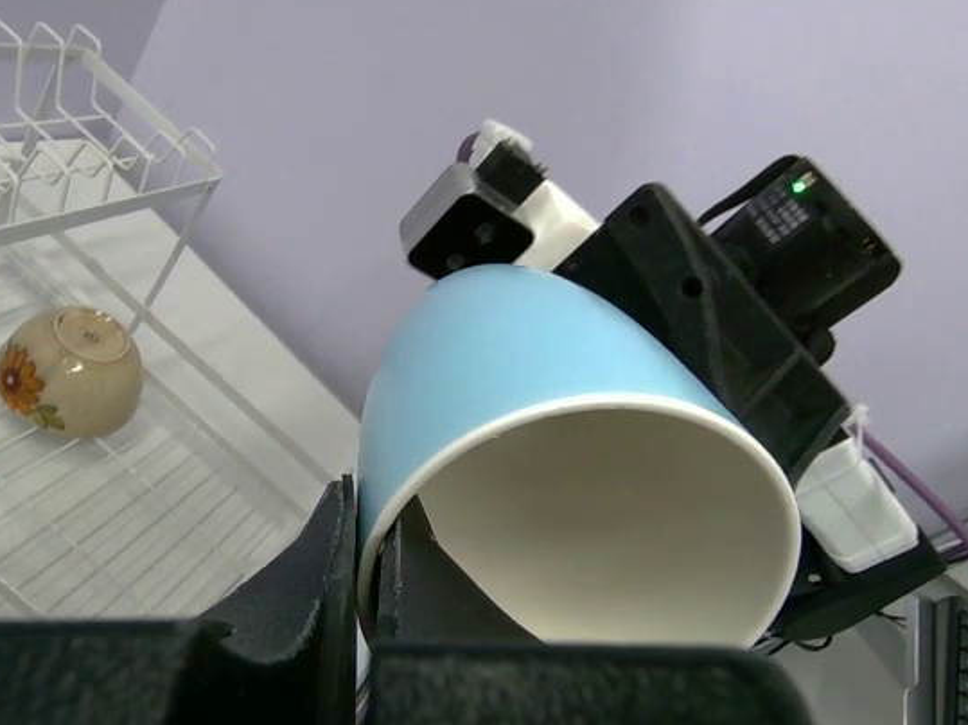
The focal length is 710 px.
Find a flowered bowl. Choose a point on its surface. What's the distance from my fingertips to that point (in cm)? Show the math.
Where the fingertips would meet: pixel (378, 497), depth ≈ 14.9 cm
Flowered bowl: pixel (67, 368), depth ≈ 53.9 cm
Forward = object depth - fingertip depth = 53.9 - 14.9 = 39.0 cm
Right of the fingertips ≈ -25.6 cm
Down from the fingertips ≈ -5.2 cm
Distance = √(forward² + right² + down²) = √(39.0² + (-25.6)² + (-5.2)²) = 46.9 cm
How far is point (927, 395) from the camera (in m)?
0.669
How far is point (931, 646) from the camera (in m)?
0.620
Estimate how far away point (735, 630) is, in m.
0.142
